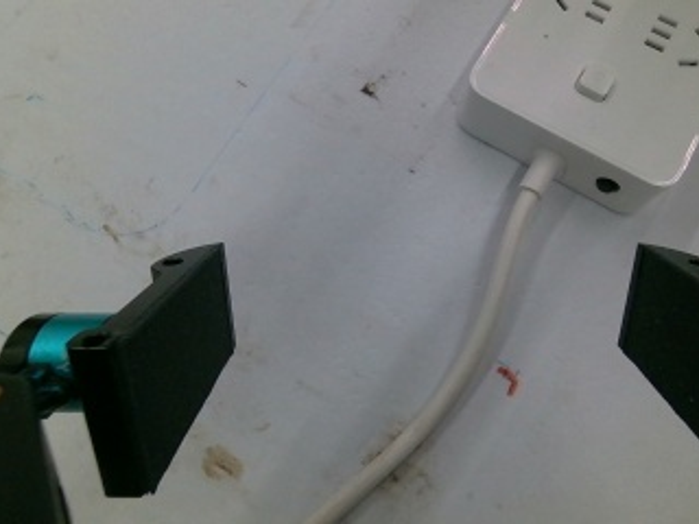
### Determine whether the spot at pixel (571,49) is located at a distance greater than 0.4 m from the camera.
no

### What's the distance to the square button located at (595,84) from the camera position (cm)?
Depth: 16.9 cm.

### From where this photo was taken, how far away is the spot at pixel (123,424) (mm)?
Its depth is about 72 mm.

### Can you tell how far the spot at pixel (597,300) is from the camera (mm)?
The depth is 182 mm.

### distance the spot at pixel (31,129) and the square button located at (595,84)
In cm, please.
roughly 24.2 cm

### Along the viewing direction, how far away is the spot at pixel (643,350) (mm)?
Approximately 100 mm.

